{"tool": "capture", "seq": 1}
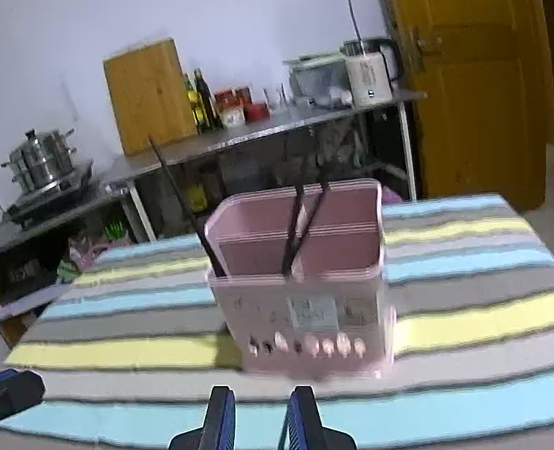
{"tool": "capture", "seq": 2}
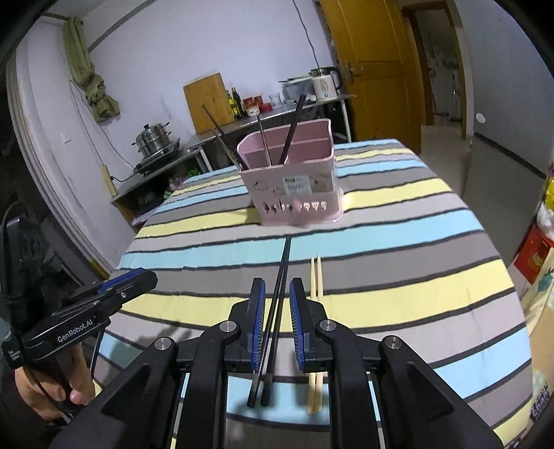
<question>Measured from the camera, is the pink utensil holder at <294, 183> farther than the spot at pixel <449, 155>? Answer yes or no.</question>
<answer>No</answer>
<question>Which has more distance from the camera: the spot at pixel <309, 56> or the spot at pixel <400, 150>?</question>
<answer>spot at pixel <309, 56></answer>
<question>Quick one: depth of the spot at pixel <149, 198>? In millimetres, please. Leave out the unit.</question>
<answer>1373</answer>
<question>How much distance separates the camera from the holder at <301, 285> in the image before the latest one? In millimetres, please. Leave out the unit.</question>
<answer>303</answer>
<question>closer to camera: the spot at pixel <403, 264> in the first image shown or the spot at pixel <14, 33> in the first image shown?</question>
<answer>spot at pixel <403, 264> in the first image shown</answer>
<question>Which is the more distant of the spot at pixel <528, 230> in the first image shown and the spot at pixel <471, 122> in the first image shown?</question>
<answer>spot at pixel <471, 122> in the first image shown</answer>
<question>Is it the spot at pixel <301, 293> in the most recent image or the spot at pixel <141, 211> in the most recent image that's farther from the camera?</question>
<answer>spot at pixel <141, 211> in the most recent image</answer>
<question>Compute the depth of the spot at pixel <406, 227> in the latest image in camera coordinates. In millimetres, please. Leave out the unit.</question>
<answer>264</answer>
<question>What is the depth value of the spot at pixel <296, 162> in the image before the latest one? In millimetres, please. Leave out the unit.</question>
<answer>1706</answer>
